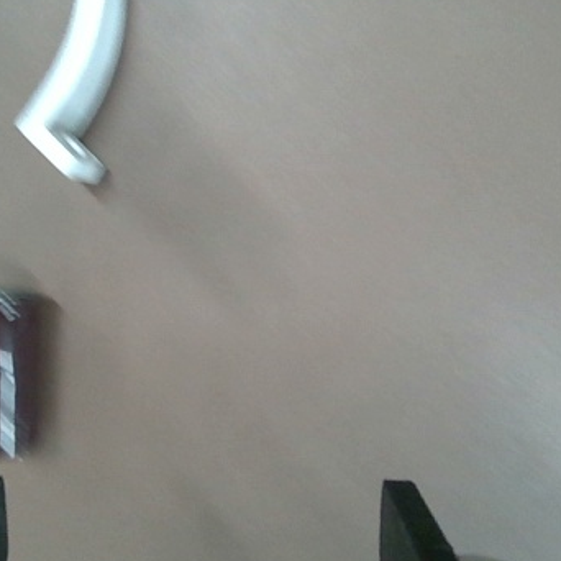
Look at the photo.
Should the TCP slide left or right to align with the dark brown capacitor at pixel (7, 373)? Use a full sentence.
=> In this image, the dark brown capacitor at pixel (7, 373) sits on the gripper's left.
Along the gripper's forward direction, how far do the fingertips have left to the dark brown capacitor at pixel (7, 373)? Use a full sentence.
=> The axial distance from the jaws to the dark brown capacitor at pixel (7, 373) is 3.2 in.
